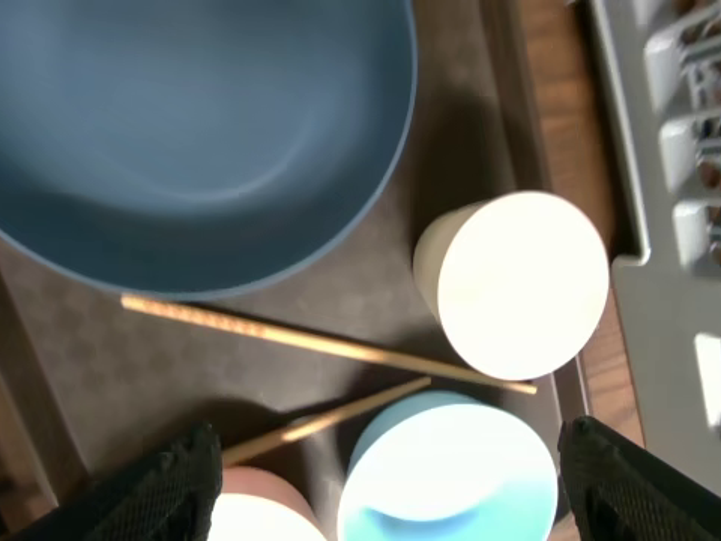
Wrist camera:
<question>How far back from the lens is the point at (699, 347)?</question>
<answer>It's about 24.8 cm away.</answer>
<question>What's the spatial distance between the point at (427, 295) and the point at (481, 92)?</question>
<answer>My estimate is 12.2 cm.</answer>
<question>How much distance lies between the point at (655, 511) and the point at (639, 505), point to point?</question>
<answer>roughly 0.4 cm</answer>
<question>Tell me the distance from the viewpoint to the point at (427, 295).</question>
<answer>It's roughly 22.8 cm from the lens.</answer>
